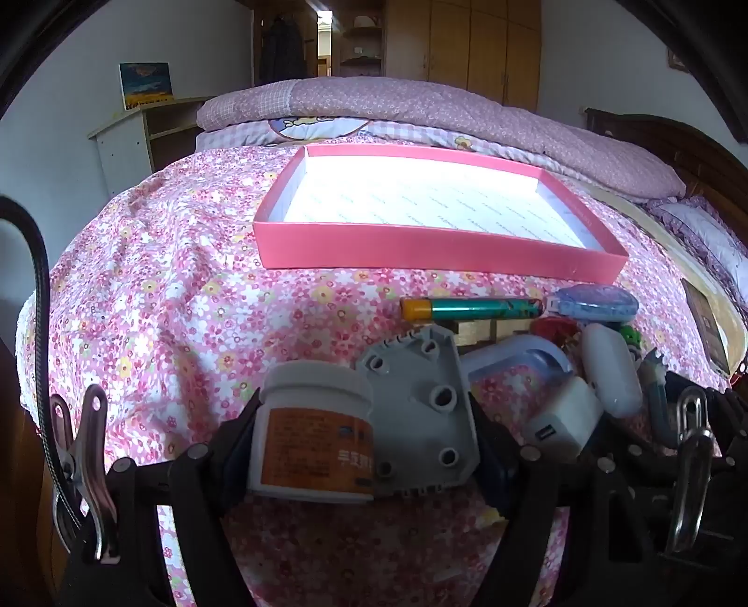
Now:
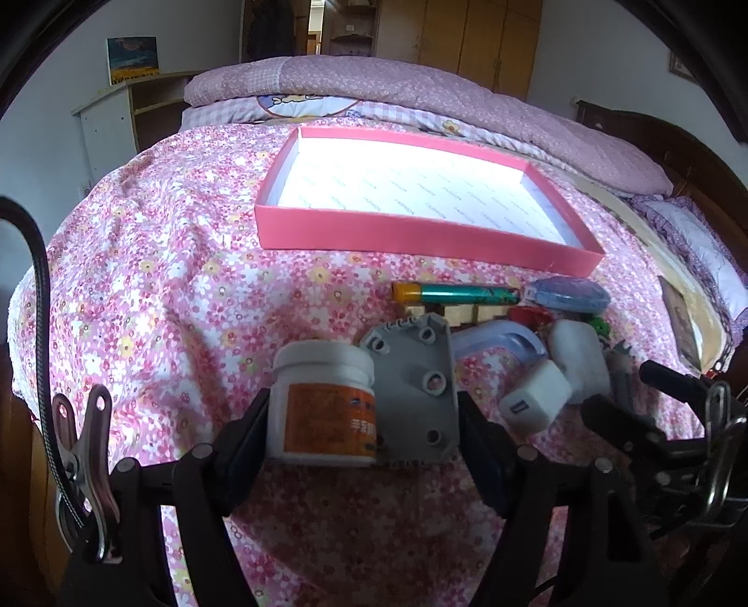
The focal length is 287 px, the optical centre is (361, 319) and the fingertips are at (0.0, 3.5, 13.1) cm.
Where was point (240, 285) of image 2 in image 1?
[240, 306]
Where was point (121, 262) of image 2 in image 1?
[125, 282]
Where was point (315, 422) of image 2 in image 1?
[296, 452]
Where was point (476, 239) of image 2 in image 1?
[491, 247]
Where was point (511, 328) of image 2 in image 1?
[534, 343]
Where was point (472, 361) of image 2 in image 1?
[491, 383]
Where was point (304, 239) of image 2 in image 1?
[306, 255]
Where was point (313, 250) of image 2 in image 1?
[318, 268]
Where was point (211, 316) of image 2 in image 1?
[208, 338]
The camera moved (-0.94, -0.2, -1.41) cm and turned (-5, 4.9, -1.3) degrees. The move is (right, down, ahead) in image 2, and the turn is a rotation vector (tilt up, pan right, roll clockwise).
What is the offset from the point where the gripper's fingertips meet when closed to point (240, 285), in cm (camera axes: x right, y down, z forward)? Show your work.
Match in image 1: (240, 306)
Lens distortion: small
Corrected for the turn = (240, 306) rotated by (5, -4.9, 1.3) degrees = (209, 276)
Parallax in x = 209 - 240 = -31 px
Pixels from centre = 209 - 361 = -152 px
Depth = (focal length · move right - pixels from centre · move ahead) / parallax = (287 · (-0.94) - (-152) · (-1.41)) / (-31) = (-269.78 - 214.32) / (-31) = -484.1 / (-31) = 15.6 cm
Right of the camera ≈ -7.1 cm
Down from the camera ≈ -2.0 cm
From the fingertips = (right, down, depth) - fingertips = (-7.1, -2.0, 15.6) - (0.0, 3.5, 13.1) = (-7.1, -5.5, 2.5) cm
Between the fingers? no
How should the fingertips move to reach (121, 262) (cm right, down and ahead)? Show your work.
Match in image 1: (125, 282)
Lens distortion: significant, but it mostly cancels in the depth
Corrected for the turn = (125, 282) rotated by (5, -4.9, 1.3) degrees = (77, 246)
Parallax in x = 77 - 121 = -44 px
Pixels from centre = 77 - 361 = -284 px
Depth = (focal length · move right - pixels from centre · move ahead) / parallax = (287 · (-0.94) - (-284) · (-1.41)) / (-44) = (-269.78 - 400.44) / (-44) = -670.22 / (-44) = 15.2 cm
Right of the camera ≈ -17.5 cm
Down from the camera ≈ -4.1 cm
From the fingertips = (right, down, depth) - fingertips = (-17.5, -4.1, 15.2) - (0.0, 3.5, 13.1) = (-17.5, -7.6, 2.1) cm
Between the fingers? no
